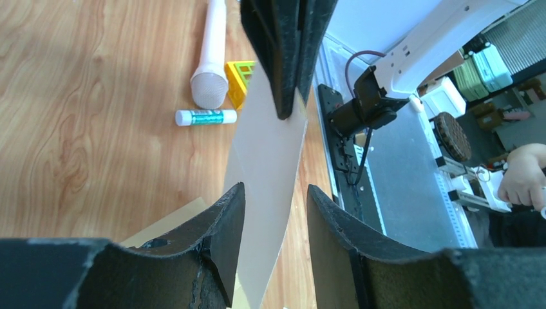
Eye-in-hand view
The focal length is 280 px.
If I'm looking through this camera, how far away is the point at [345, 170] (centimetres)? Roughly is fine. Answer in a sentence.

The camera is separated from the point at [345, 170] by 53 cm.

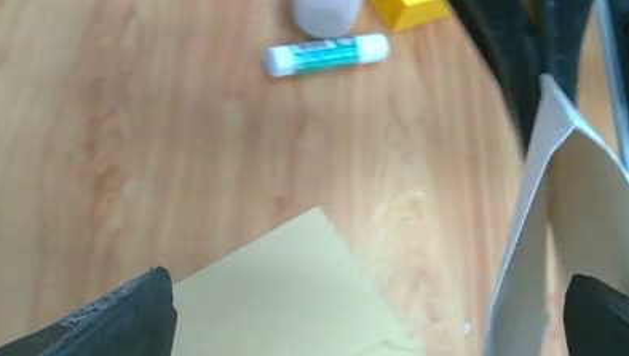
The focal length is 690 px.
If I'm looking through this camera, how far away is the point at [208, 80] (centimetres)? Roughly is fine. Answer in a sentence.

The camera is separated from the point at [208, 80] by 45 cm.

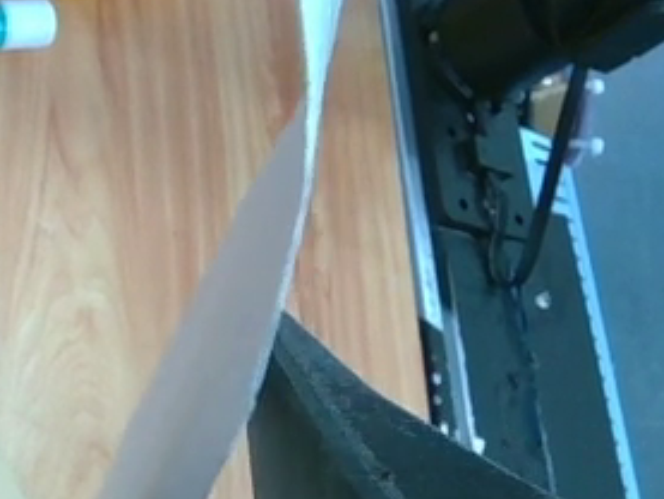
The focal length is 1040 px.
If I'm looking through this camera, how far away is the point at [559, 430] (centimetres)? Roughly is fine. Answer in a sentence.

The camera is separated from the point at [559, 430] by 53 cm.

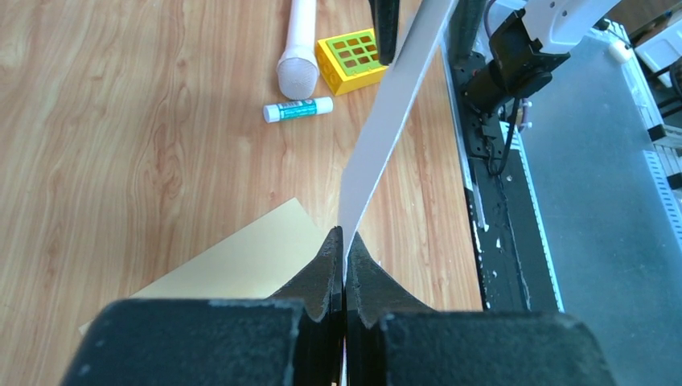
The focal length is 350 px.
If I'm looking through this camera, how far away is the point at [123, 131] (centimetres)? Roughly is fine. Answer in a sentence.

The camera is separated from the point at [123, 131] by 34 cm.

